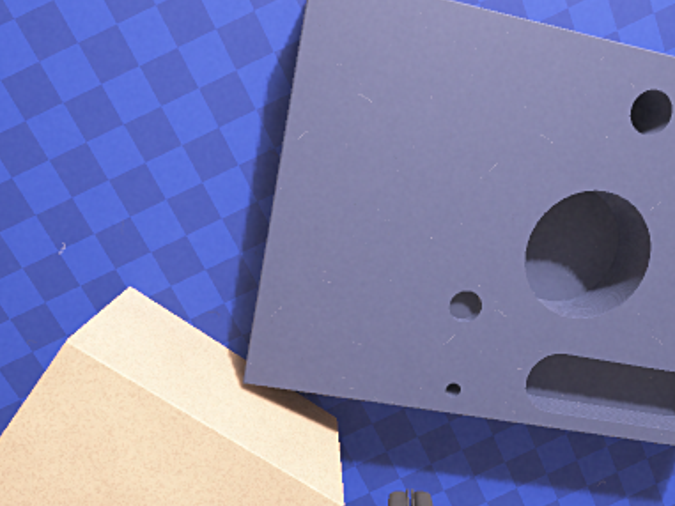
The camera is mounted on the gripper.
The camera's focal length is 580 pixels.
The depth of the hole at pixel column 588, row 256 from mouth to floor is 0.9 inches.
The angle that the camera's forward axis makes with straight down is 12 degrees.
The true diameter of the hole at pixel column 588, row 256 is 1.9 inches.
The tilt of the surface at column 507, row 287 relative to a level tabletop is 0 degrees.
